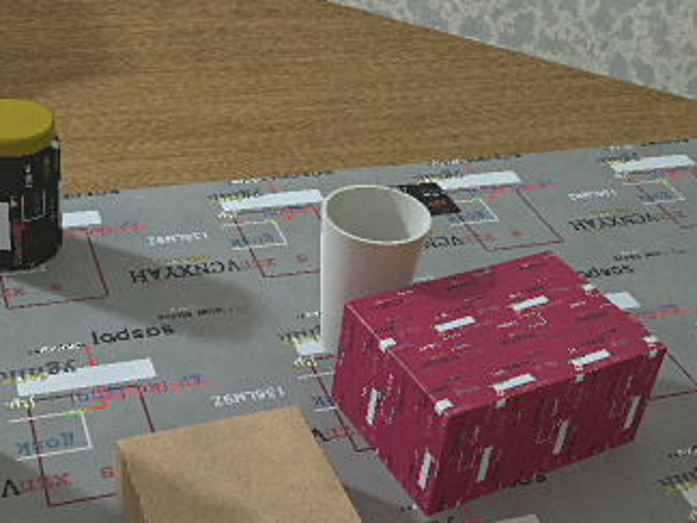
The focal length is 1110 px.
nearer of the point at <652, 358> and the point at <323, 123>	the point at <652, 358>
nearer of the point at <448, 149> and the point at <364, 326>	the point at <364, 326>
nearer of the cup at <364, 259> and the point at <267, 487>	the point at <267, 487>
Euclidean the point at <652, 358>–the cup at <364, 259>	197 mm
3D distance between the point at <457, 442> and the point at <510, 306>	120 mm
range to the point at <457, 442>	663 mm
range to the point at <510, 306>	744 mm
